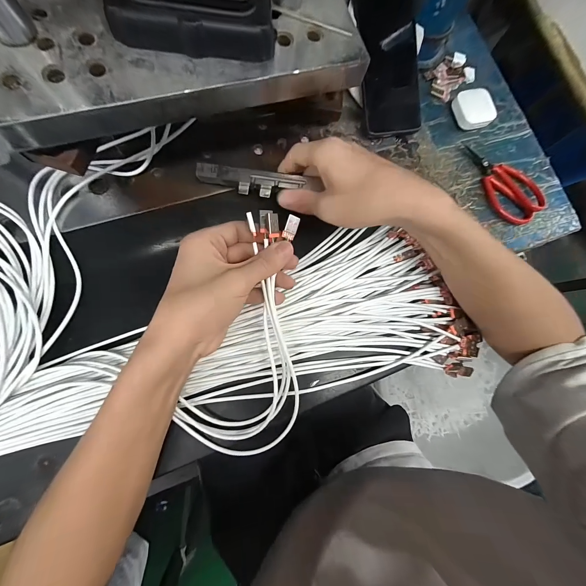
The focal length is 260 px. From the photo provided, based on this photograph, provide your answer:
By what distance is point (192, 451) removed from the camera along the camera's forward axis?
260mm

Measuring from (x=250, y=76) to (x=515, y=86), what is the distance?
4.611ft

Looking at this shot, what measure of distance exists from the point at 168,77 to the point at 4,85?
9.9 cm

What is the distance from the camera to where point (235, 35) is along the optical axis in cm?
17.8

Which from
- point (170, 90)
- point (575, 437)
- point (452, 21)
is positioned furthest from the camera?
point (452, 21)

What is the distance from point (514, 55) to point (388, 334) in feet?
4.547

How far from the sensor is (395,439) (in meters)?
0.473

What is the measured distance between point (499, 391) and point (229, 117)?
437 millimetres

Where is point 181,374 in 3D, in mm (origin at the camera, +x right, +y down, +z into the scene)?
(-87, 64, 206)

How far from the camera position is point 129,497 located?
20.3cm

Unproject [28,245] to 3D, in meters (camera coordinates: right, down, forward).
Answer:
(-0.259, -0.047, 0.258)

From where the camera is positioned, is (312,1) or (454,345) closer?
(312,1)

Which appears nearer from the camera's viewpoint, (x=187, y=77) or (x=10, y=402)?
(x=187, y=77)

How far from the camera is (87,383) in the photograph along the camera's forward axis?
229mm

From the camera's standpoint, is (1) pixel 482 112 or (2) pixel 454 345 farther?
(1) pixel 482 112

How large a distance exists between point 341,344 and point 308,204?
0.148 metres

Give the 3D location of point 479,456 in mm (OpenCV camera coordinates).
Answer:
(506, 443, 714)

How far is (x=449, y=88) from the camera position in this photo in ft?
1.195

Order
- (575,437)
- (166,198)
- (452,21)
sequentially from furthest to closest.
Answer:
(452,21), (166,198), (575,437)

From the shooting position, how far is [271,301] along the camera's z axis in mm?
239

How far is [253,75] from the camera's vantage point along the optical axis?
19.1 centimetres

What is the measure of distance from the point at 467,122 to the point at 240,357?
0.409 metres

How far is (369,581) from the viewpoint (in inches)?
7.91
